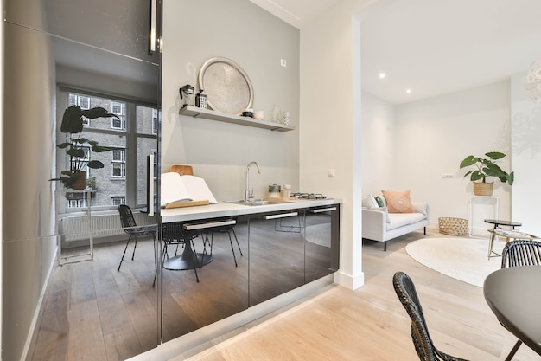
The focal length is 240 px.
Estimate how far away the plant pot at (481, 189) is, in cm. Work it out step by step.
Opposite edges: (472, 189), (493, 189)
Physical size ~ 40.9 cm
Size in the image = 493 - 472 = 21 px
Distance from the camera = focal length * physical size / size in the image = 240 * 40.9 / 21 = 467.4 cm
